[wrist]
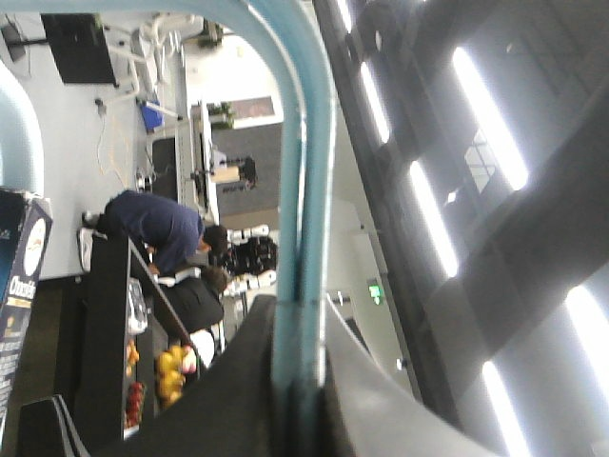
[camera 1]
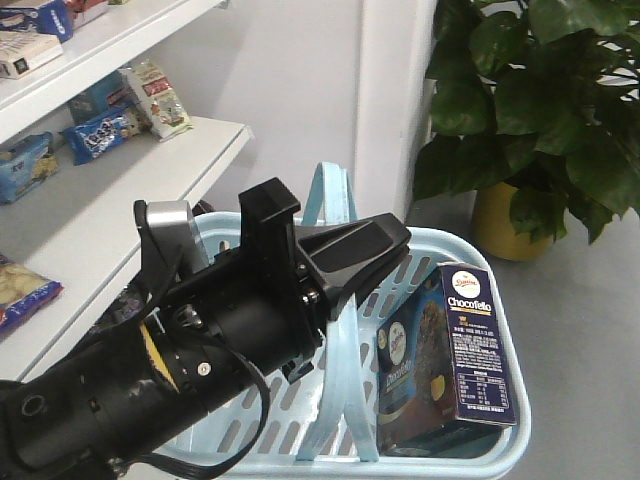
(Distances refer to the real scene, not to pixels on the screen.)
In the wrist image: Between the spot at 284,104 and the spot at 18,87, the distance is 23 cm.
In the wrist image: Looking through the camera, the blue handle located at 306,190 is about 8 cm away.
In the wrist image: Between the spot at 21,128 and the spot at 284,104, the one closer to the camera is the spot at 284,104.
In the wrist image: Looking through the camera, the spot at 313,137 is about 8 cm away.
